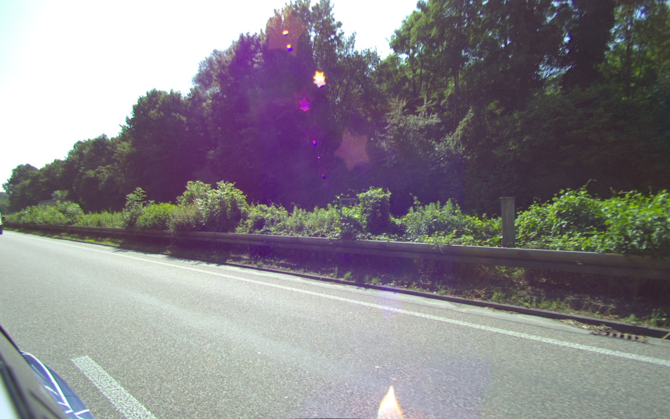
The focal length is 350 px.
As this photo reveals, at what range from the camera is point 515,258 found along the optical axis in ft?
18.3

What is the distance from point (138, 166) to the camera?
180ft

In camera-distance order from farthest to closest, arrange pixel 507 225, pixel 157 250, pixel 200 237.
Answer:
pixel 157 250
pixel 200 237
pixel 507 225

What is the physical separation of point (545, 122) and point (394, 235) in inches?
619

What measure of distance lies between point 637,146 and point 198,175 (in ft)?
144

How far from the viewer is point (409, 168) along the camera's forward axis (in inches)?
1099

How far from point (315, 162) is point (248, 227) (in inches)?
847

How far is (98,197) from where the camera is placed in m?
69.0

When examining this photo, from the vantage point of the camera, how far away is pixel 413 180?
25338 mm

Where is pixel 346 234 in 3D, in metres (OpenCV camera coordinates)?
(0.38, 0.59, 7.94)

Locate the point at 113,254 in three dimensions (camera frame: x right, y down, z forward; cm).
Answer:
(-838, 174, 1349)

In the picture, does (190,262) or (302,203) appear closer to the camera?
(190,262)

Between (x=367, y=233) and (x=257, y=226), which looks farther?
(x=257, y=226)

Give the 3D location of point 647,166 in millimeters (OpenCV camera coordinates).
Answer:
(15583, -1991, 17087)

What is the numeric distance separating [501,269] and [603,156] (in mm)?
16319

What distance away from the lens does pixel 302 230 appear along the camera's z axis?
9.53 meters

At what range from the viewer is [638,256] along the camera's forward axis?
4.58 meters

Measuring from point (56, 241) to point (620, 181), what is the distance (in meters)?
32.5

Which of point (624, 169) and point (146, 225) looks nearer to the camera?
point (146, 225)

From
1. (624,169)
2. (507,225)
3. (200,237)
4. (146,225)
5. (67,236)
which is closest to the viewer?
(507,225)

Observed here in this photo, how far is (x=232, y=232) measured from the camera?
11.6 m

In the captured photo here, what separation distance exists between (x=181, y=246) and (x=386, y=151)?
57.8 ft

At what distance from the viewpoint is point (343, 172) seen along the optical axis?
100ft
